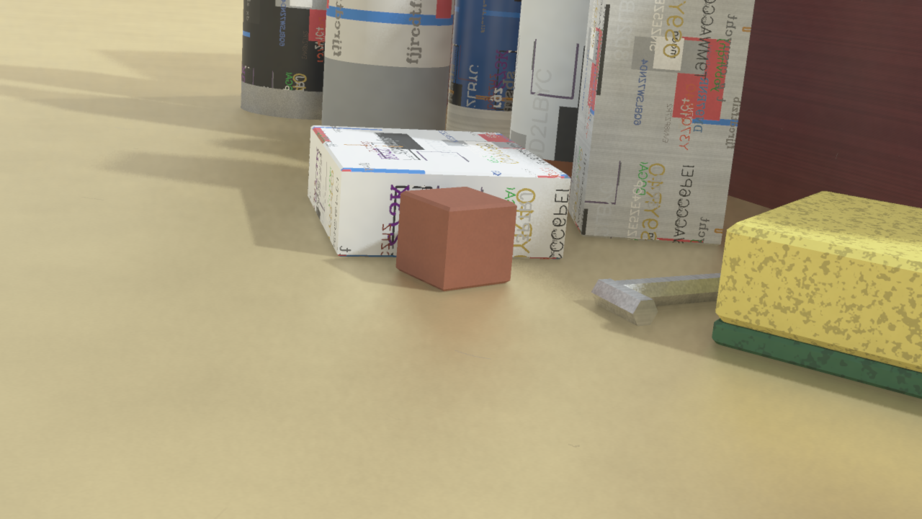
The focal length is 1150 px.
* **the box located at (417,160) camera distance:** 0.37 metres.
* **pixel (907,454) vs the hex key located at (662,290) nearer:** Pixel (907,454).
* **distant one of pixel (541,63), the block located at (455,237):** Pixel (541,63).
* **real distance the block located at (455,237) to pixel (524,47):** 0.16 metres.
